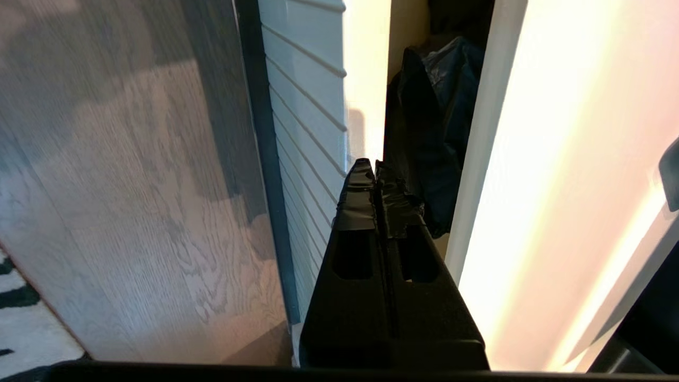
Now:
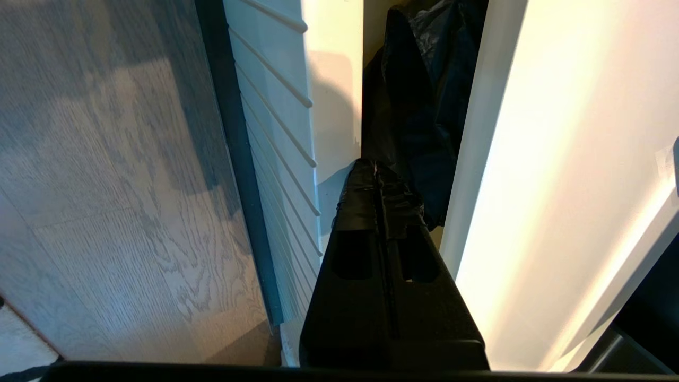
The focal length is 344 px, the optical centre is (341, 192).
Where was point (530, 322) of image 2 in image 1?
[531, 326]
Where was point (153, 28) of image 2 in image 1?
[187, 50]
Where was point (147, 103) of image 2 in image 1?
[178, 116]
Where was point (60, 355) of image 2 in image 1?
[86, 351]
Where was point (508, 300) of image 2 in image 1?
[510, 302]
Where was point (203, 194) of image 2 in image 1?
[225, 202]
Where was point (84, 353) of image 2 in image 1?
[108, 350]
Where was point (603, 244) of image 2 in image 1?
[599, 254]
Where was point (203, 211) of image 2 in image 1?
[224, 217]
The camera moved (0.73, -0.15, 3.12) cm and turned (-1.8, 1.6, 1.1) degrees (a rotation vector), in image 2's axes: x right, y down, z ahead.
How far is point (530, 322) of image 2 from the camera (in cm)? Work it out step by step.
Same point in image 1: (531, 326)
Lens distortion: small
Without the rotation = (531, 326) rotated by (1.8, -1.6, -1.1) degrees = (519, 308)
Disparity in y = 308 - 322 = -14 px
Pixels from centre = 308 - 192 = 116 px
Depth = (focal length × move down - pixels from centre × move ahead) / disparity = (344 × (-0.15) - 116 × 3.12) / (-14) = (-51.6 - 361.92) / (-14) = -413.52 / (-14) = 29.5 cm
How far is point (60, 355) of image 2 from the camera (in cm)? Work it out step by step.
Same point in image 1: (86, 351)
Lens distortion: small
Without the rotation = (86, 351) rotated by (1.8, -1.6, -1.1) degrees = (78, 346)
Disparity in x = 78 - 60 = 18 px
Pixels from centre = 78 - 341 = -263 px
Depth = (focal length × move right - pixels from centre × move ahead) / disparity = (344 × 0.73 - (-263) × 3.12) / 18 = (251.12 - (-820.56)) / 18 = 1071.68 / 18 = 59.5 cm
